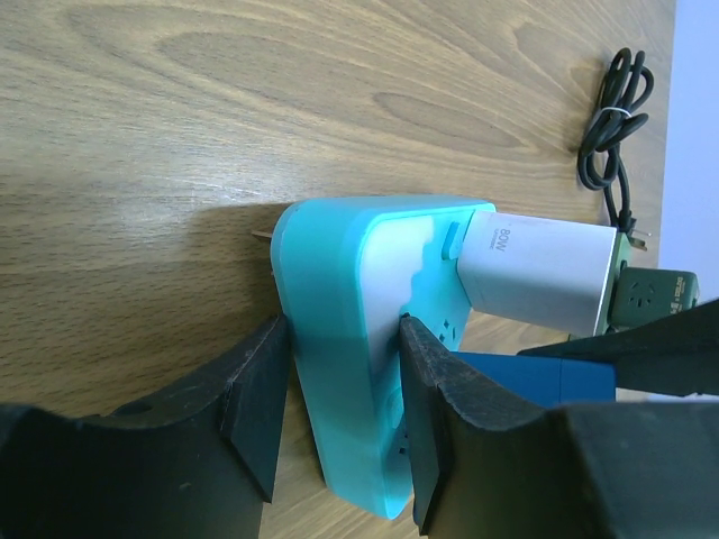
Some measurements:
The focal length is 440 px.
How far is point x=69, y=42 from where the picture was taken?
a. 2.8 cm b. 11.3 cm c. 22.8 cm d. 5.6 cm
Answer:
b. 11.3 cm
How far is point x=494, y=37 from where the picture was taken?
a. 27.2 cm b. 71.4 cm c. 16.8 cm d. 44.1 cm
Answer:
a. 27.2 cm
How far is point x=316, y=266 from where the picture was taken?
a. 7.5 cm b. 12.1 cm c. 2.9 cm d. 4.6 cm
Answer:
b. 12.1 cm
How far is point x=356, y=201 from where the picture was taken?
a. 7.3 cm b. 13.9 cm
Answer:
b. 13.9 cm
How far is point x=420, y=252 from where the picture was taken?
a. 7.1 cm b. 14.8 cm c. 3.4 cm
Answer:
b. 14.8 cm
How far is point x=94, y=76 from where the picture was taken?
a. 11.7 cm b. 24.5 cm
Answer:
a. 11.7 cm
